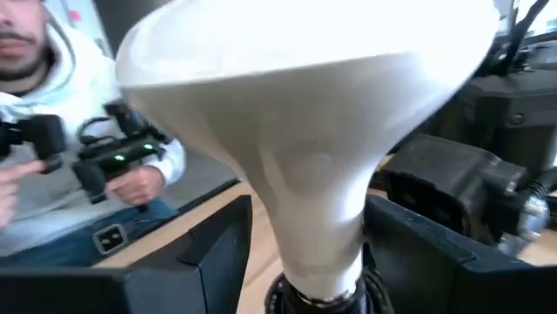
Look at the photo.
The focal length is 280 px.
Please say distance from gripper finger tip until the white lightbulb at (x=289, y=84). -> 0.06 m
